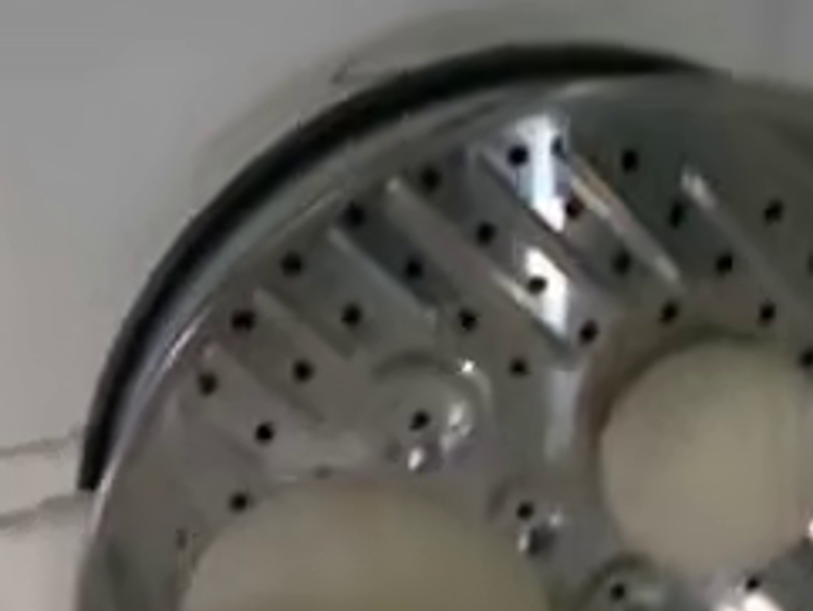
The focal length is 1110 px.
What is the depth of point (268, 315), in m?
0.339
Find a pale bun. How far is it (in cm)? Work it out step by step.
Position in the image: (716, 443)
Opposite edges: (716, 339), (716, 582)
Size in the image = 582 − 339 = 243 px
Real size ≈ 7.9 cm
Depth = focal length × real size / size in the image = 1110 × 7.9 / 243 = 36.1 cm
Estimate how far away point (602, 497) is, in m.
0.380
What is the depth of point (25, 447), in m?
0.494
